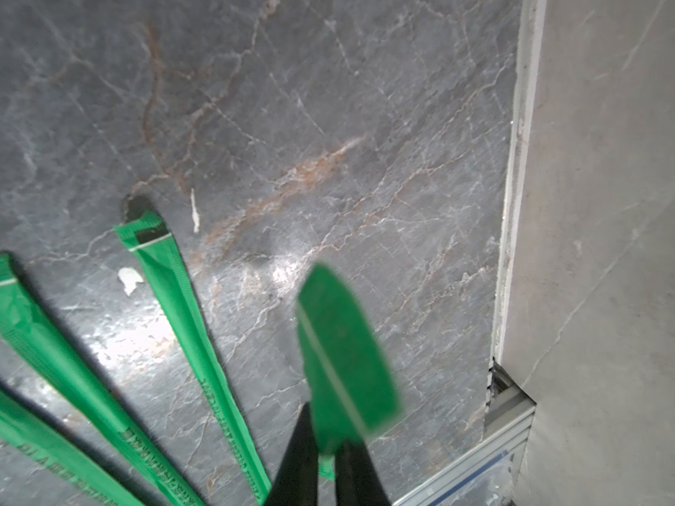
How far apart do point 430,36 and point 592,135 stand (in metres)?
0.140

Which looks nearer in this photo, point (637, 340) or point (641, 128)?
point (641, 128)

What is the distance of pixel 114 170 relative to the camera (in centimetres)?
9.1

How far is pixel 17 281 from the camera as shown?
3.50 inches

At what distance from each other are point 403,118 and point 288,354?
122 millimetres

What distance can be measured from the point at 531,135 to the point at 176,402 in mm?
279

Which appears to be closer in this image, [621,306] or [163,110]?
[163,110]

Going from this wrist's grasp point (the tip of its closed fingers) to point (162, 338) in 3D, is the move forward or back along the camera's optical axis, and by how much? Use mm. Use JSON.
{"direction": "forward", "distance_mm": 25}

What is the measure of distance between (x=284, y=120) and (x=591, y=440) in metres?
0.383

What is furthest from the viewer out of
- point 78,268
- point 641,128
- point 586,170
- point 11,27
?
point 586,170

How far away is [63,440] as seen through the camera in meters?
0.119

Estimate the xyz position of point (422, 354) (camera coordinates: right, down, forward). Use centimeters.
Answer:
(6.0, 6.7, 20.3)

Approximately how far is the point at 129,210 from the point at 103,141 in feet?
0.070

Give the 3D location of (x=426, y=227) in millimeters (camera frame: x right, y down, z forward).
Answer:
(48, -13, 155)

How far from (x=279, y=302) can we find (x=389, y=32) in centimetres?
11.5

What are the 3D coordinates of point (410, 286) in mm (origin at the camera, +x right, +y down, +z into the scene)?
(43, 18, 169)

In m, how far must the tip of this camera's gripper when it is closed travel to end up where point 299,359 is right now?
0.065

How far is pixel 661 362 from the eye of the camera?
0.200 metres

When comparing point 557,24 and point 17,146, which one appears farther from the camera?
point 557,24

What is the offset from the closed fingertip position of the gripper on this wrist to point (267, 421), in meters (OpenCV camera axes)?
(-0.040, 0.042, 0.072)

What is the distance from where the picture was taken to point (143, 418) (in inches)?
5.22

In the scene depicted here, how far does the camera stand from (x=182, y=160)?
0.097m

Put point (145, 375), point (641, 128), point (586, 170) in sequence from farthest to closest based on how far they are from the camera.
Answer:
point (586, 170) > point (641, 128) > point (145, 375)

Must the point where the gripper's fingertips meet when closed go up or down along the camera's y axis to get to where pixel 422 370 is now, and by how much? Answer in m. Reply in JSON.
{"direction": "down", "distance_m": 0.031}

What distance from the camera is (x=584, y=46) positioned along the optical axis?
16.8cm

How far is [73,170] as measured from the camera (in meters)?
0.086

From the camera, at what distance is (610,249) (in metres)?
0.200
